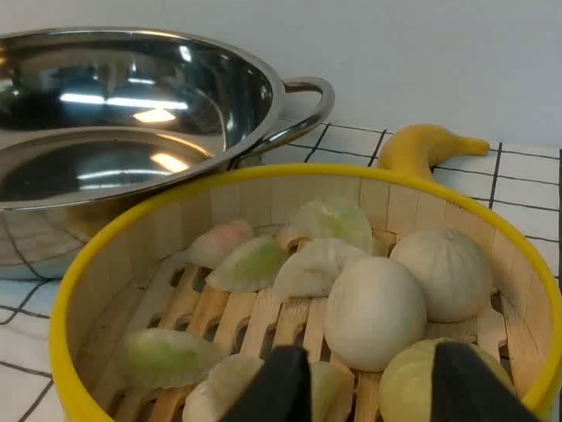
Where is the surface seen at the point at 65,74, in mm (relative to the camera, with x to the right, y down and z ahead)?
(-164, -105, 561)

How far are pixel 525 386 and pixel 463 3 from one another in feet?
1.081

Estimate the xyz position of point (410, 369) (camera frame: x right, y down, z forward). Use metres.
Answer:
(0.051, 0.063, 0.275)

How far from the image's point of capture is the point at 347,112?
59.9 centimetres

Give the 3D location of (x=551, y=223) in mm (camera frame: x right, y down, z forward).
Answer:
(183, 8, 463)

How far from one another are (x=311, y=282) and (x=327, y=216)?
0.045m

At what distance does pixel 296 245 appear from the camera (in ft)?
1.338

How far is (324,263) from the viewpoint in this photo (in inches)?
13.89

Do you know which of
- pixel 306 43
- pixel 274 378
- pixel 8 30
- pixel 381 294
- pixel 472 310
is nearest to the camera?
pixel 274 378

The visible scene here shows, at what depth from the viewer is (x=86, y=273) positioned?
1.107 ft

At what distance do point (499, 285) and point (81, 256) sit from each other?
0.205 m

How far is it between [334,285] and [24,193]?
277mm

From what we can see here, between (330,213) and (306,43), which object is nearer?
(330,213)

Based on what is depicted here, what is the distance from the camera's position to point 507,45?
53.2cm

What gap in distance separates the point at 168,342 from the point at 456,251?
140mm

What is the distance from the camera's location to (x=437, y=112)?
1.886ft

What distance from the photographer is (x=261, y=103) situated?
1.565 feet

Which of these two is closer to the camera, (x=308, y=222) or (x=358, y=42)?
(x=308, y=222)

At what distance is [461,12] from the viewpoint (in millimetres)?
530

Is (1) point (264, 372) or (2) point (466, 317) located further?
(2) point (466, 317)

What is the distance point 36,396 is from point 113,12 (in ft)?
1.220

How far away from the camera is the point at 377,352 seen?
30.4cm

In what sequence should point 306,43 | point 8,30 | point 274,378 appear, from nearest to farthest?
point 274,378, point 306,43, point 8,30
